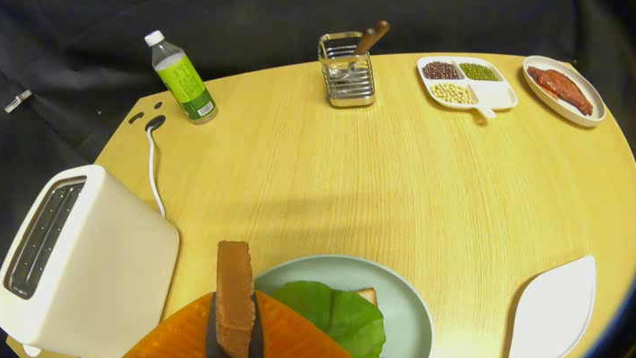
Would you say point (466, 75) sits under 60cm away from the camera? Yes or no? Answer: Yes.
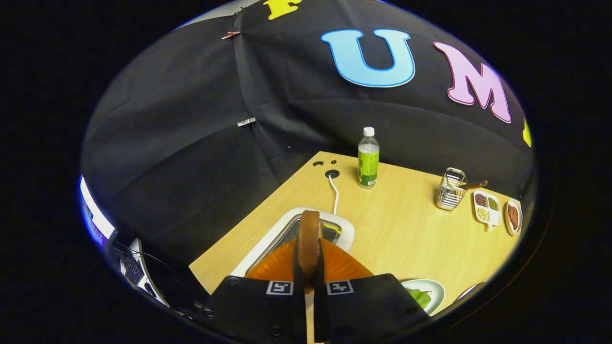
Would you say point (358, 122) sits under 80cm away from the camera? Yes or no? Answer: Yes.
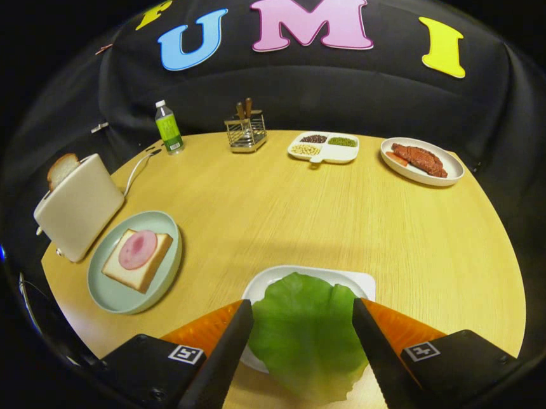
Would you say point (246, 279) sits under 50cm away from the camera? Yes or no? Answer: Yes.
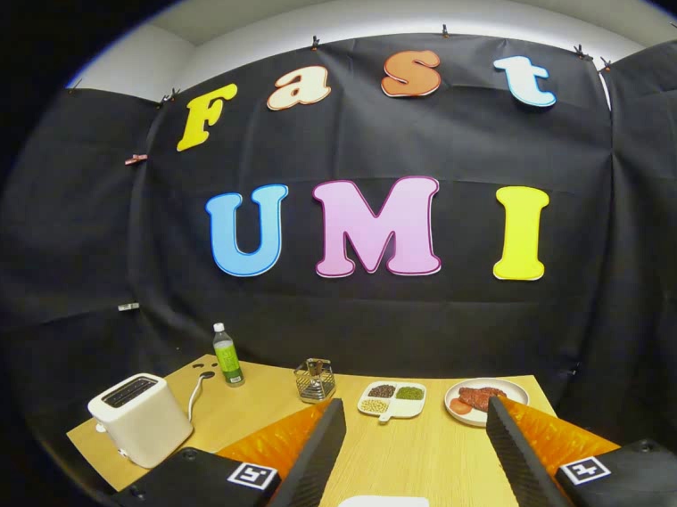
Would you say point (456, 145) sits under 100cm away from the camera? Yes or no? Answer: Yes.
